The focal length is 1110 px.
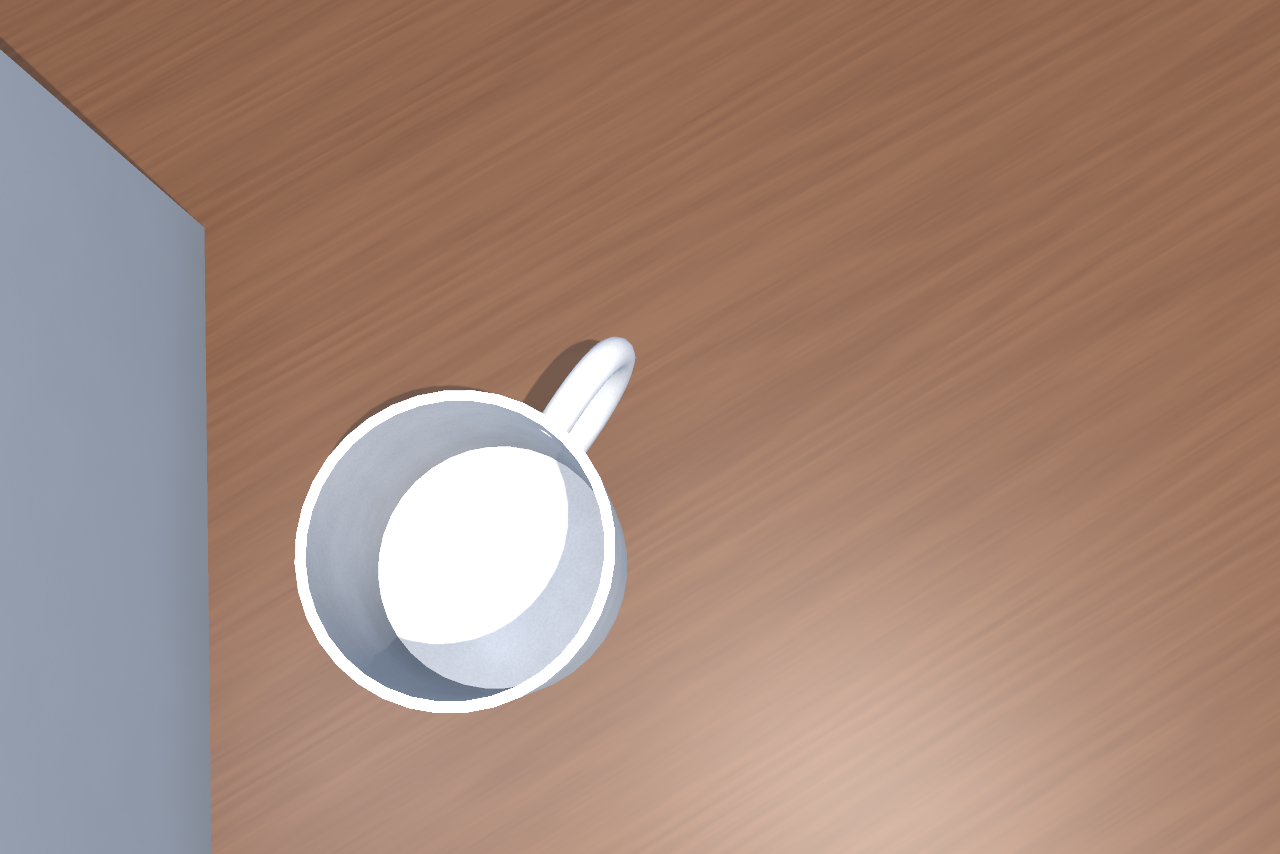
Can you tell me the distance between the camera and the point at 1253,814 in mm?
356

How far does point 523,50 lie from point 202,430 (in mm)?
181

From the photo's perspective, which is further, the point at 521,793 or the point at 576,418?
the point at 521,793

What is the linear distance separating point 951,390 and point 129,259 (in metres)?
0.27

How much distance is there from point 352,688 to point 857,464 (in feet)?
0.61

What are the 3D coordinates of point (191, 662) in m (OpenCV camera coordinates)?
(-0.146, 0.077, 0.361)

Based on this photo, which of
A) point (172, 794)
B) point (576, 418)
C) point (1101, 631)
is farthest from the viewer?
point (1101, 631)

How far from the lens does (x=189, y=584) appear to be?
36.5cm

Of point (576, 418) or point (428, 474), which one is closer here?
point (576, 418)

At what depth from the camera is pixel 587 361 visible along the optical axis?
0.32 m

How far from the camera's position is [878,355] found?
1.273 feet

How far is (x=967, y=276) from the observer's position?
0.39m

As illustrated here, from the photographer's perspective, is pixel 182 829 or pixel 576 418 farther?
pixel 182 829

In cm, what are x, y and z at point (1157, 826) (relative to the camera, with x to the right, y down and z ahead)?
(16.6, 12.8, 35.6)

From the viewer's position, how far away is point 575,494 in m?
0.38

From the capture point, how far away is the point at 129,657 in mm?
320

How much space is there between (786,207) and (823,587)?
13.6cm

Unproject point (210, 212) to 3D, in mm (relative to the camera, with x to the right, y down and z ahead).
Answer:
(-157, -78, 405)

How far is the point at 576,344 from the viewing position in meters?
0.39

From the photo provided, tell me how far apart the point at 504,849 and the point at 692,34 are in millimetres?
295

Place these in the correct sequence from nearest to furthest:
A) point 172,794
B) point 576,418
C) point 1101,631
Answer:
1. point 576,418
2. point 172,794
3. point 1101,631

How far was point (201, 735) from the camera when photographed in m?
0.36

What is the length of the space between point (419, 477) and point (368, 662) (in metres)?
0.09
